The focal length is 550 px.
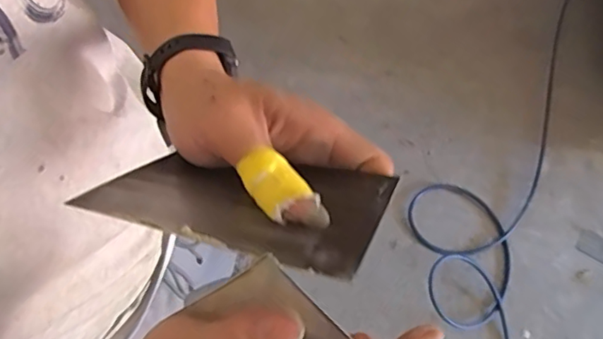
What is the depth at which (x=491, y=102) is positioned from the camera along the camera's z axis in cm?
170.2

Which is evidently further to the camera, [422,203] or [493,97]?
[493,97]

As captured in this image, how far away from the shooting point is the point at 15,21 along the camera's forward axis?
286mm

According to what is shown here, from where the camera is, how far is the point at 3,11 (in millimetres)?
277

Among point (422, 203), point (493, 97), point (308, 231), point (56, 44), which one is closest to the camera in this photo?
point (308, 231)

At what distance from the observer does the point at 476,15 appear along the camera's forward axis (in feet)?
5.976

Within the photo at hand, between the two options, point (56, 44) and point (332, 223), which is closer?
point (332, 223)

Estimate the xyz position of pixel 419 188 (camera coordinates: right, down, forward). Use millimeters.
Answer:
(330, 52, 1549)

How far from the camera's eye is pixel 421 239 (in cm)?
147.8

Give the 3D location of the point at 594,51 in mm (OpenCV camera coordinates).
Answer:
(887, -356, 1682)

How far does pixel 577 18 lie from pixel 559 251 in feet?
2.541

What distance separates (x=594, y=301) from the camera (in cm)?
139.1

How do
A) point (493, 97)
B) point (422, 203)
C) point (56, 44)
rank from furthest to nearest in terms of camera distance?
1. point (493, 97)
2. point (422, 203)
3. point (56, 44)

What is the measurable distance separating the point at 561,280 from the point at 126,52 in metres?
1.283

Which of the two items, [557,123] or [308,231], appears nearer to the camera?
[308,231]

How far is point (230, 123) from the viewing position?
26.5 cm

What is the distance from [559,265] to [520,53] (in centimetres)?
69.1

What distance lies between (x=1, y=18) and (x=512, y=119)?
1.603 meters

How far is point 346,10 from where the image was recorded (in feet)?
6.071

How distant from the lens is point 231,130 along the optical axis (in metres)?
0.265

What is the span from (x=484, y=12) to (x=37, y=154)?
176.0 centimetres

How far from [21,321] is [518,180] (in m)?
1.461

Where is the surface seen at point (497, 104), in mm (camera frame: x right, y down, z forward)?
(599, -200, 1697)
